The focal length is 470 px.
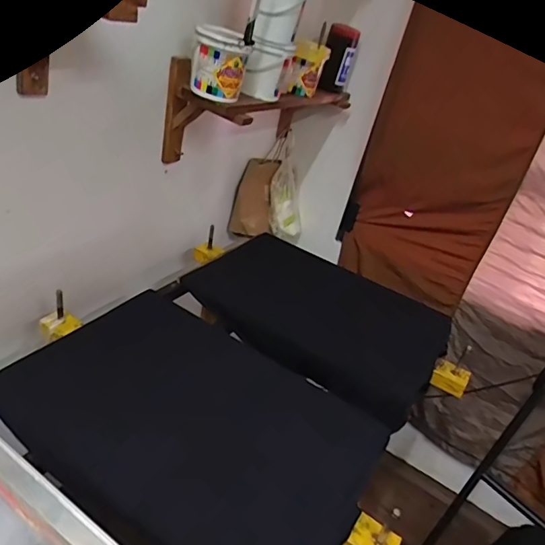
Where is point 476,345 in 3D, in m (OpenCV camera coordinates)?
(0.671, 0.241, 1.554)

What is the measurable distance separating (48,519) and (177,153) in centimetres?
82.8

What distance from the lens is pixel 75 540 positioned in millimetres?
589

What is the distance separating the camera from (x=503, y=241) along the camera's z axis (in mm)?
1403

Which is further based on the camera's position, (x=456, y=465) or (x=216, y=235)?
(x=456, y=465)

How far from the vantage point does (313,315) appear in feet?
4.72

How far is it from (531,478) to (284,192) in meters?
1.28

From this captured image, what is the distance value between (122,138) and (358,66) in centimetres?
75.4

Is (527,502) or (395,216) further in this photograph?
(527,502)

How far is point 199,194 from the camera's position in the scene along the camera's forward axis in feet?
4.51

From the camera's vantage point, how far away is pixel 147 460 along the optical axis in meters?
0.68

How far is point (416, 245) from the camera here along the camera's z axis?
153.7cm

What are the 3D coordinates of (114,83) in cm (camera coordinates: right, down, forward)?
(-48.2, -57.6, 143.8)

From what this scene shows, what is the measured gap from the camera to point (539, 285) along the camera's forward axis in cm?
144.4

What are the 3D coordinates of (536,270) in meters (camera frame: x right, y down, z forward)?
(0.799, -0.007, 1.426)

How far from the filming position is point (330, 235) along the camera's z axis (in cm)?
162.8

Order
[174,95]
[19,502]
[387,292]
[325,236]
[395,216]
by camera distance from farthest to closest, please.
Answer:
[325,236]
[395,216]
[387,292]
[174,95]
[19,502]

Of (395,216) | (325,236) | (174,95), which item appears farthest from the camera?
(325,236)

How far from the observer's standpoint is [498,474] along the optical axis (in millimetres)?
1658

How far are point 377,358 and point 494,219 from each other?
531mm

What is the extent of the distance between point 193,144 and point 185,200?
0.18 metres

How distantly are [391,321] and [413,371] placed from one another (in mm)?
156
